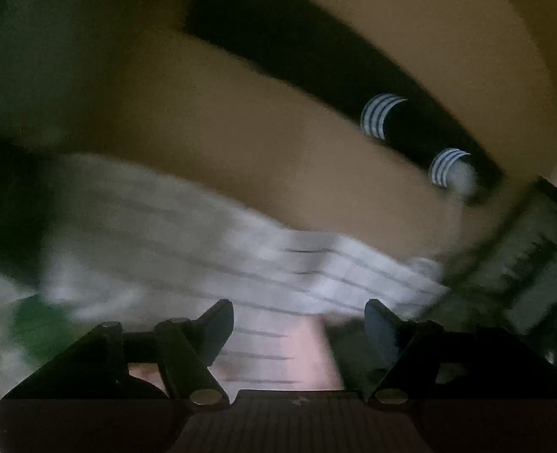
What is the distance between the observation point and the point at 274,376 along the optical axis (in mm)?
383

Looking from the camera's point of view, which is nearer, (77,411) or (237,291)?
(77,411)

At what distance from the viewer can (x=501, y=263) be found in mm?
388

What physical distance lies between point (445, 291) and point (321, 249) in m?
0.239

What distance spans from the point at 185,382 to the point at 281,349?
385 millimetres

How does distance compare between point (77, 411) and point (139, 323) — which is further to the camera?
point (139, 323)

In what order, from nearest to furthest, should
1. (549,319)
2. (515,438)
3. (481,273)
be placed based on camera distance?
(515,438)
(549,319)
(481,273)

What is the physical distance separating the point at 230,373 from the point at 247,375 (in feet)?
0.073

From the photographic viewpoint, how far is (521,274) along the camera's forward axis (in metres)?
0.352

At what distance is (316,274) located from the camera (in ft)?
1.453

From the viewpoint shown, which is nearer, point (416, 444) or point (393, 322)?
point (416, 444)

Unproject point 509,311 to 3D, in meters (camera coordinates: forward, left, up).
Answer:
(0.354, -0.325, -0.122)

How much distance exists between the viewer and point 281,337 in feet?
1.444

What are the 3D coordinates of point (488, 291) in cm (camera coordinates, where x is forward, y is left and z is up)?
(39.7, -31.3, -9.9)

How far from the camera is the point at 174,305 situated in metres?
0.363

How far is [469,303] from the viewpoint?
0.423 m

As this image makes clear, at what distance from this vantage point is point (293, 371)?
15.58 inches

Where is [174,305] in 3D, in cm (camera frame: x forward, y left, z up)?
(36.3, 12.6, -9.4)

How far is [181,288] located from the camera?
0.371 metres

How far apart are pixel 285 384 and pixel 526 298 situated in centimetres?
35.3

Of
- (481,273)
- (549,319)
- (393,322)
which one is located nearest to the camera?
(393,322)

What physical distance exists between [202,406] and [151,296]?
0.322m
